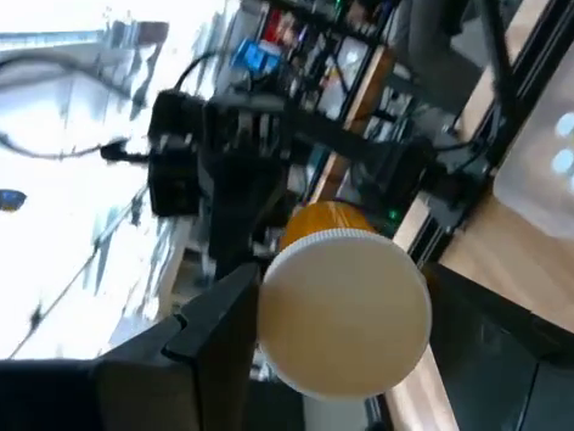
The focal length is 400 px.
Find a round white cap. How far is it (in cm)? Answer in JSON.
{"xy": [345, 302], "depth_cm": 10.0}
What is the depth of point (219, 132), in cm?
27.8
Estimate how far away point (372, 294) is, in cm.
9.9
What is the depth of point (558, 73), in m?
0.505
